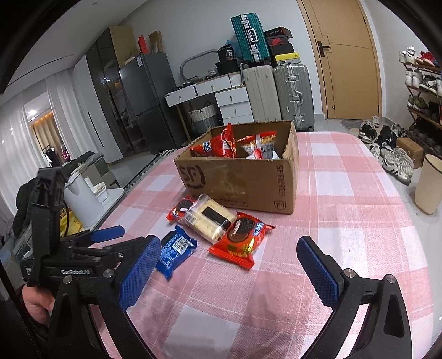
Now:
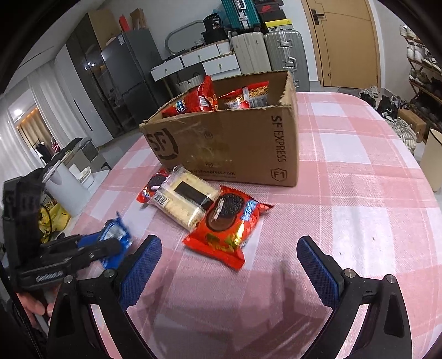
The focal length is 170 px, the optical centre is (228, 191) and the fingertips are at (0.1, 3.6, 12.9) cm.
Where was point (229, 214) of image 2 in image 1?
[244, 231]
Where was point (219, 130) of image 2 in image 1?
[240, 172]
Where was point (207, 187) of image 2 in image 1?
[226, 212]
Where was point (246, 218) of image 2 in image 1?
[256, 234]
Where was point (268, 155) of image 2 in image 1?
[273, 191]
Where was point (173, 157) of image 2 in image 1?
[199, 187]
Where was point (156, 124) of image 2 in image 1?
[190, 160]
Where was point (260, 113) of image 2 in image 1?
[269, 163]
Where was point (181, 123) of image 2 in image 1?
[212, 163]
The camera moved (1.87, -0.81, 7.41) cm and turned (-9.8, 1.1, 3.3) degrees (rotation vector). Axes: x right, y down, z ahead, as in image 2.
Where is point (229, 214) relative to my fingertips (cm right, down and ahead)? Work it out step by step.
In image 1: (244, 231)
Lens distortion: too large to triangulate
Depth by eye ≈ 16.7 cm
Right of the camera = (x − centre x) × depth / focal length = (229 − 228) × 16.7 / 170 = 0.1 cm
Down from the camera = (y − centre y) × depth / focal length = (214 − 191) × 16.7 / 170 = 2.3 cm
Offset = (right, down, depth) − fingertips = (0.1, 2.3, 16.7) − (0.1, 3.6, 12.9) = (0.0, -1.3, 3.8) cm
If I closed now, would that point be between the fingertips? no
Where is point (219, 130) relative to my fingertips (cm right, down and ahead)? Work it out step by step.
In image 1: (240, 172)
Lens distortion: small
Without the rotation = (240, 172) rotated by (9.8, -1.1, -3.3) degrees = (235, 141)
Shift in x = 235 − 219 = 16 px
Pixels from centre = 235 − 228 = 7 px
Depth = (focal length × move right − pixels from centre × move ahead) / shift = (170 × 1.87 − 7 × 7.41) / 16 = (317.9 − 51.87) / 16 = 266.03 / 16 = 16.6 cm
Right of the camera ≈ -1.0 cm
Down from the camera ≈ -6.2 cm
Offset = (right, down, depth) − fingertips = (-1.0, -6.2, 16.6) − (0.1, 3.6, 12.9) = (-1.1, -9.8, 3.7) cm
If I closed now, would that point be between the fingertips? no
